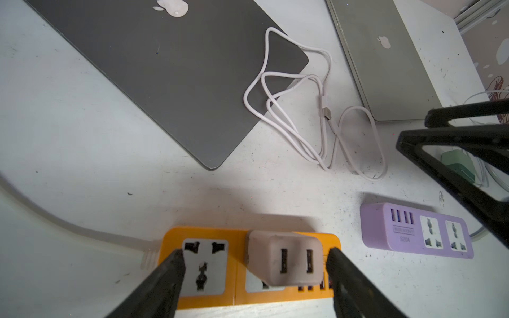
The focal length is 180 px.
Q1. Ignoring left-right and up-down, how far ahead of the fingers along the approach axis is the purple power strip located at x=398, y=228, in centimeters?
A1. 8.3 cm.

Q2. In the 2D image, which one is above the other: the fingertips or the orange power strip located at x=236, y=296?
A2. The fingertips appear above the orange power strip located at x=236, y=296 in the 2D image.

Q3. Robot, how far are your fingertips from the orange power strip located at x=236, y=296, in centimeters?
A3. My estimate: 5.9 cm.

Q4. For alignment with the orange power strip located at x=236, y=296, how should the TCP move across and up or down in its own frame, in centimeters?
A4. The sideways and vertical offset from the gripper's axis to the orange power strip located at x=236, y=296 is 1.3 cm to the left and 5.6 cm down.

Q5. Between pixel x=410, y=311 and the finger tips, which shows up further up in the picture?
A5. The finger tips are further up in the picture.

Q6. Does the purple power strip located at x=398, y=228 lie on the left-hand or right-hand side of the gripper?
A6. Right, as far as I can tell.

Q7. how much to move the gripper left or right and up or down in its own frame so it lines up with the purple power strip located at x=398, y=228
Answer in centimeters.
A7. The gripper should go 16.5 cm to the right and 7.1 cm down.

